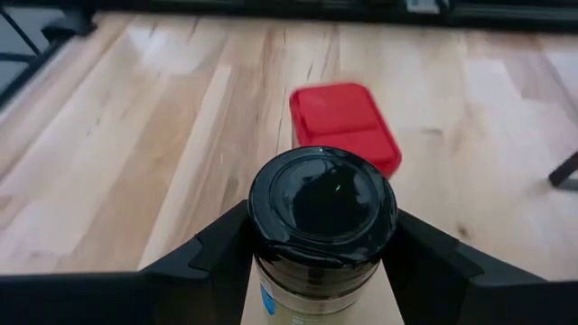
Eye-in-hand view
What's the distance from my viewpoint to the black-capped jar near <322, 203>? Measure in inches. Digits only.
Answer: 3.3
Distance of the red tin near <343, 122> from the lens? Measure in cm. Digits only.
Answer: 15.3
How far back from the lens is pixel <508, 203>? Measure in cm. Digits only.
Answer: 21.8
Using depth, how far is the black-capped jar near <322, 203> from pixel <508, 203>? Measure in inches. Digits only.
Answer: 8.1
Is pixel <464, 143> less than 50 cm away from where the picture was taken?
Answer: yes
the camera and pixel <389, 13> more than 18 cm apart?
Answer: yes
